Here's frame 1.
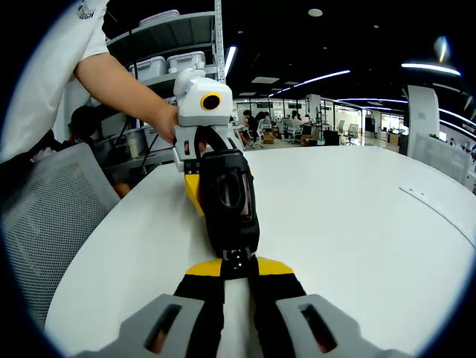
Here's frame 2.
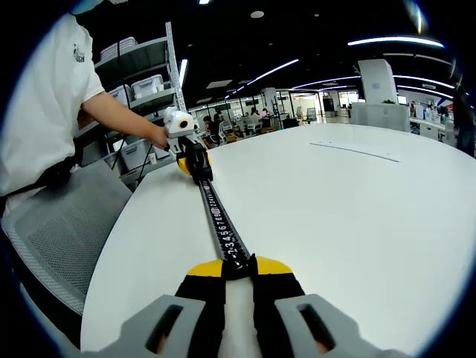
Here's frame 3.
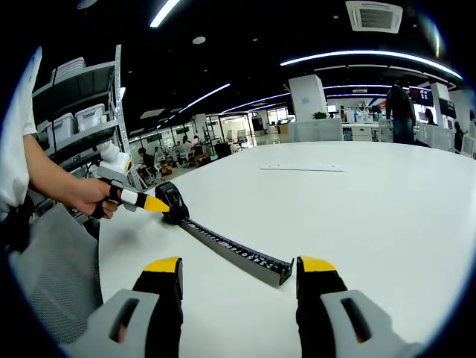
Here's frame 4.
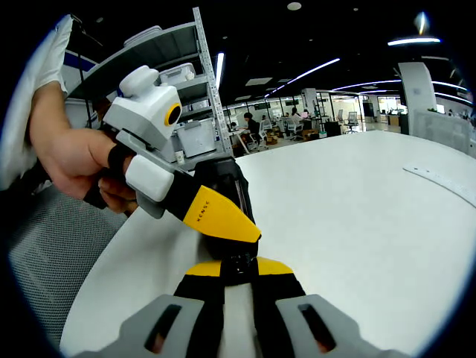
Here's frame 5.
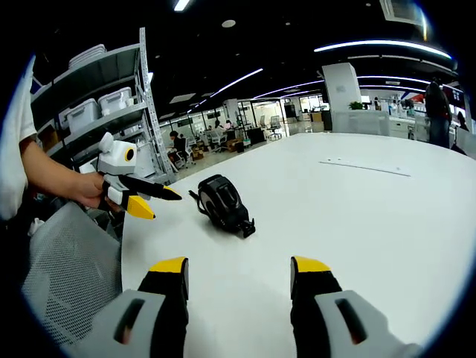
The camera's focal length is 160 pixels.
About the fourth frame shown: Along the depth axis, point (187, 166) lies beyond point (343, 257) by 0.918 m.
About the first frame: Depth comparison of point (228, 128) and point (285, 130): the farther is point (285, 130).
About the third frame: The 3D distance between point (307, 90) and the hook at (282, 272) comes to 5.472 m.
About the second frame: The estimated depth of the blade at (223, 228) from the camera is 0.157 m.
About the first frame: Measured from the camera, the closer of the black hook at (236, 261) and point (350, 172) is the black hook at (236, 261).
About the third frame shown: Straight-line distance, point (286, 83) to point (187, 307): 5.915 m.
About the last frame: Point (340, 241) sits 0.166 m from the camera.
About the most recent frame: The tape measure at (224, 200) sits 0.231 m from the camera.
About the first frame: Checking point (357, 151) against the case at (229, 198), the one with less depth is the case at (229, 198).
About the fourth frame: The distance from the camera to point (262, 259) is 0.098 m.
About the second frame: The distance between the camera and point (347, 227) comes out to 0.130 m.
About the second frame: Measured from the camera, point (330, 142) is 0.433 m away.
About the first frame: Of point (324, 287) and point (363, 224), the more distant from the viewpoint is point (363, 224).
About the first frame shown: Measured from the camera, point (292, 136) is 4.654 m away.
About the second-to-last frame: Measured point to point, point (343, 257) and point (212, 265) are 0.102 m apart.
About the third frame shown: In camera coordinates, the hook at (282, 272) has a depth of 0.134 m.
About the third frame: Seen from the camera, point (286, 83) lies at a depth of 4.504 m.
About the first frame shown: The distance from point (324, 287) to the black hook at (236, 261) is 0.072 m.
